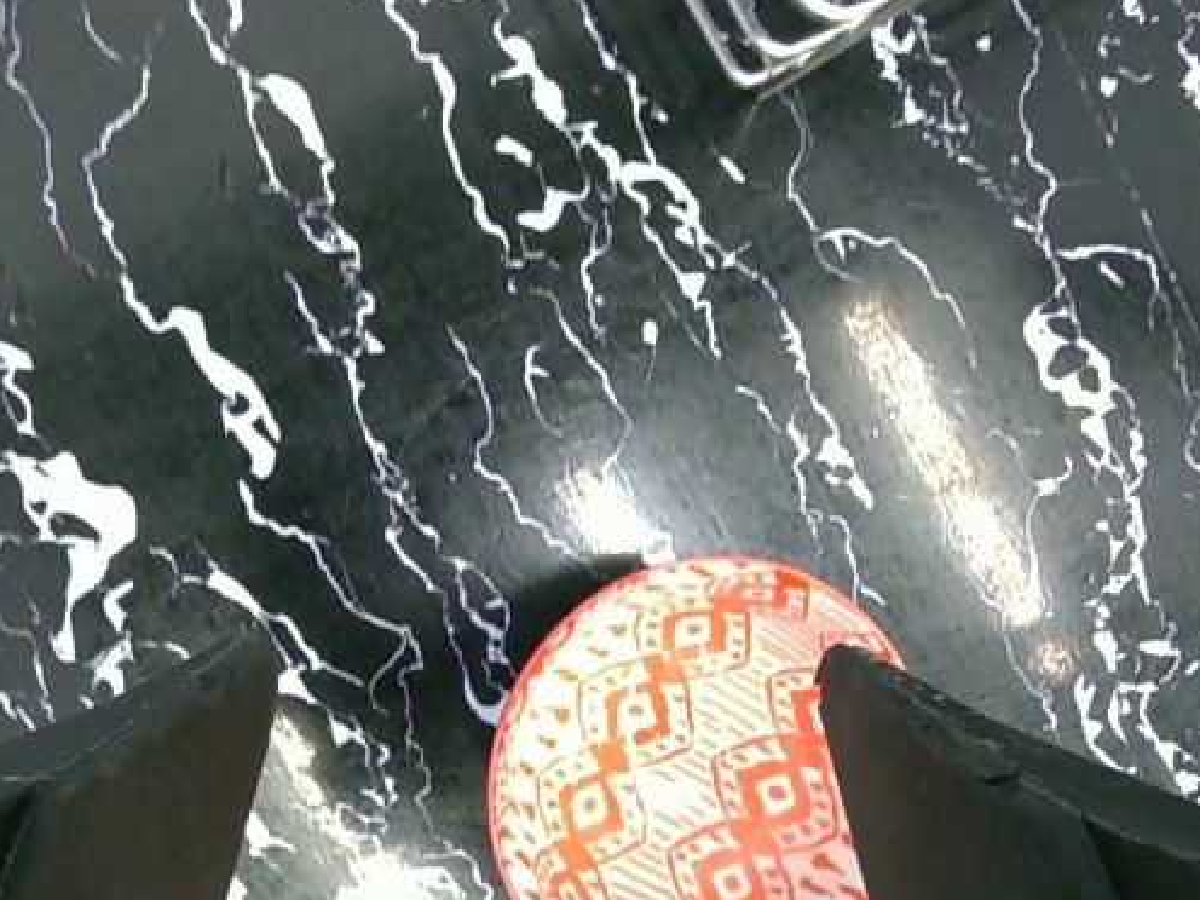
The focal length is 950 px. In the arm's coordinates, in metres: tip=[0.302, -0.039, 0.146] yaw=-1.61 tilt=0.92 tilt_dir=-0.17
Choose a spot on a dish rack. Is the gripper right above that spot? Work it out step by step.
Dish rack: pixel (770, 15)
Where the gripper would land: (472, 624)
Error right in the image ≈ 0.091 m
Error up in the image ≈ 0.196 m
Image right, in the arm's axes = (cos(yaw), sin(yaw)) = (cos(-1.61), sin(-1.61)) = (-0.039, -0.999)
Image up, in the arm's axes = (-sin(yaw), cos(yaw)) = (0.999, -0.039)
Move = error right · image right + error up · image up = 0.091 · (-0.039, -0.999) + 0.196 · (0.999, -0.039) = (0.192, -0.099) m
Goal = tip + move = (0.302, -0.039) + (0.192, -0.099) = (0.494, -0.138) m
Length of the move = √(0.192² + (-0.099)²) = 0.216 m
Lined up (within 0.02 m)? 0.216 ≥ 0.02, so no
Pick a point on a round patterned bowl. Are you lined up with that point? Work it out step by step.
Round patterned bowl: pixel (673, 850)
Where the gripper would land: (472, 624)
Error right in the image ≈ 0.052 m
Error up in the image ≈ -0.059 m
Image right, in the arm's axes = (cos(yaw), sin(yaw)) = (cos(-1.61), sin(-1.61)) = (-0.039, -0.999)
Image up, in the arm's axes = (-sin(yaw), cos(yaw)) = (0.999, -0.039)
Move = error right · image right + error up · image up = 0.052 · (-0.039, -0.999) + (-0.059) · (0.999, -0.039) = (-0.061, -0.050) m
Goal = tip + move = (0.302, -0.039) + (-0.061, -0.050) = (0.241, -0.089) m
Length of the move = √((-0.061)² + (-0.050)²) = 0.079 m
Lined up (within 0.02 m)? 0.079 ≥ 0.02, so no
